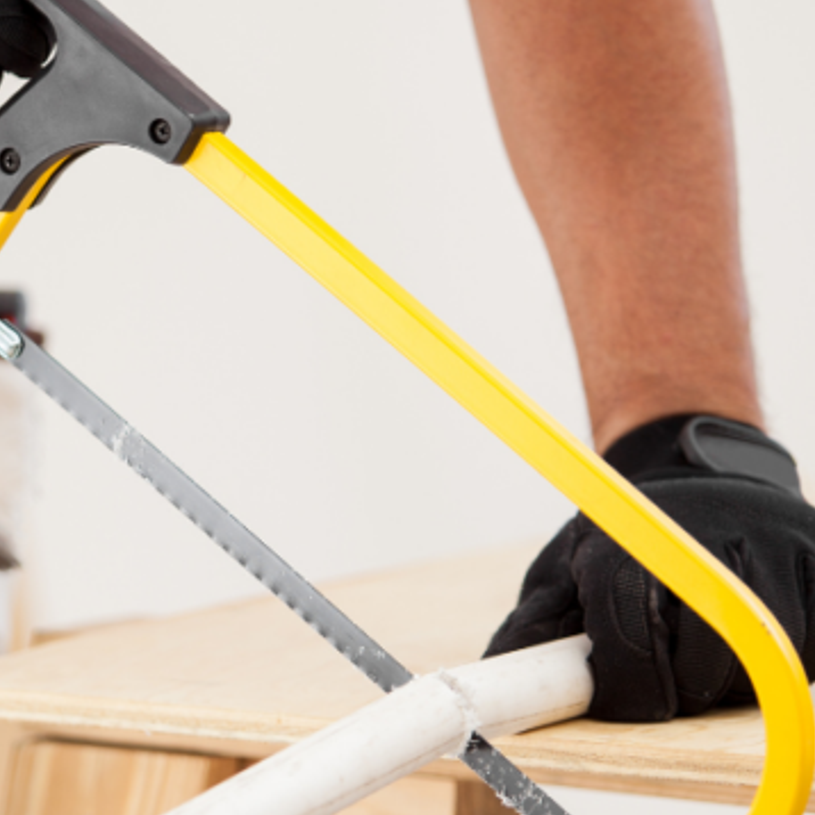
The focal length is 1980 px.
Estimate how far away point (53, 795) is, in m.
0.84
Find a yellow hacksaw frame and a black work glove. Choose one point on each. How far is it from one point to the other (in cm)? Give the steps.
Yellow hacksaw frame: at (529, 447), depth ≈ 57.2 cm
Black work glove: at (649, 615), depth ≈ 61.9 cm
Offset in the image plane ≈ 6.8 cm
Depth offset = 61.9 - 57.2 = 4.7 cm
Straight-line distance = √(offset in the image plane² + depth offset²) = √(6.8² + 4.7²) = 8.3 cm
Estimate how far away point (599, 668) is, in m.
0.63
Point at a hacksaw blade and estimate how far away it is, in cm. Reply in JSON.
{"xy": [281, 581], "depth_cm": 66.1}
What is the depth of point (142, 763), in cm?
80.9
